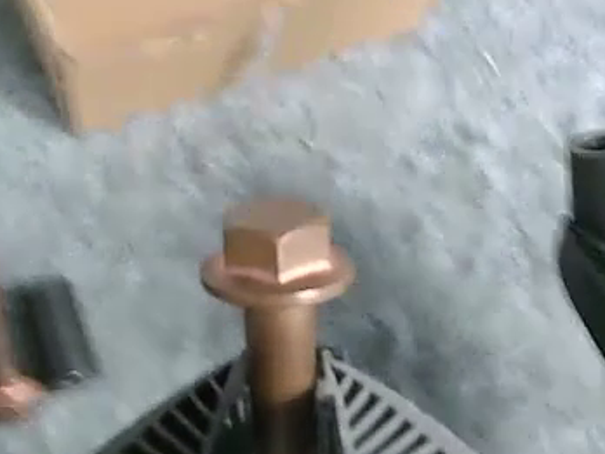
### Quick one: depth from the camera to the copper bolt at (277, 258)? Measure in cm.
10.8 centimetres

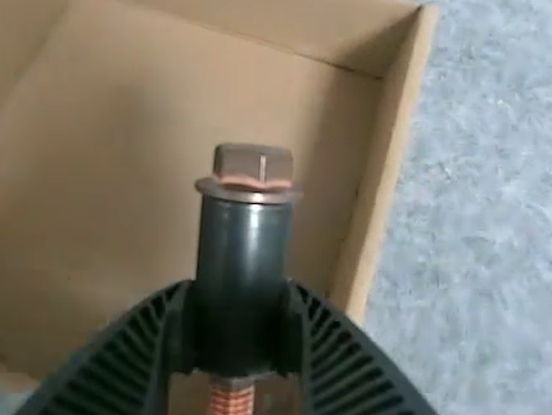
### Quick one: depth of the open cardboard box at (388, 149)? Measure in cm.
17.8 centimetres

